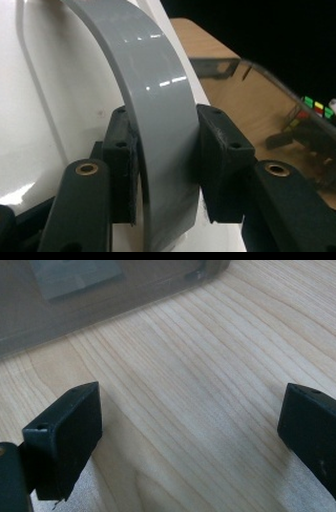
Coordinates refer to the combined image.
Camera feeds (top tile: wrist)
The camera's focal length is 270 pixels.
Query: Distance, the point at <182, 20> to the point at <15, 5> (centimetres)? Digits only.
Result: 65.5
Query: I'd like the distance from the camera to the point at <194, 47>. (Unit: centimetres) Digits only.
Result: 61.7
Query: Which is more close to camera, the point at <174, 25> or the point at <29, 37>?
Result: point at <29, 37>
Query: How far does the camera sit from the point at <60, 249> (centimetres)? Digits only.
Result: 4.5
Query: I need the actual distance from the point at <174, 25> to the point at <60, 249>, not the on-screen one. (Unit: centimetres) Digits only.
Result: 68.5
Query: Tell me: the point at <15, 5> or the point at <72, 249>, which is nearer the camera?
Result: point at <72, 249>
